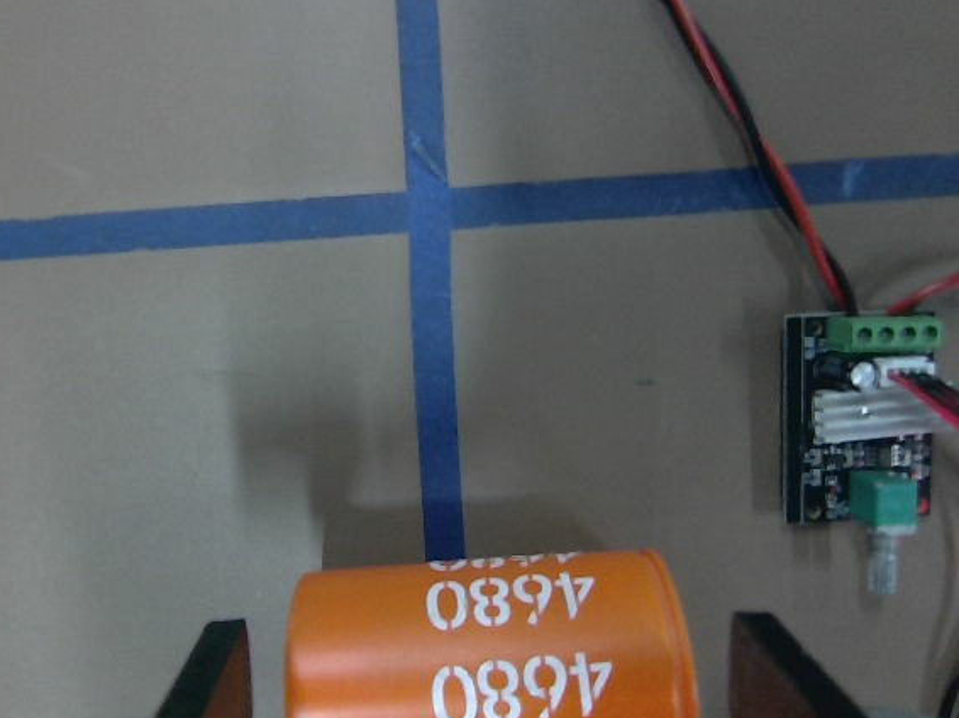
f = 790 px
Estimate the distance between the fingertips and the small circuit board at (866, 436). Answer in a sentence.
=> The gap between the jaw tips and the small circuit board at (866, 436) is about 9.9 centimeters.
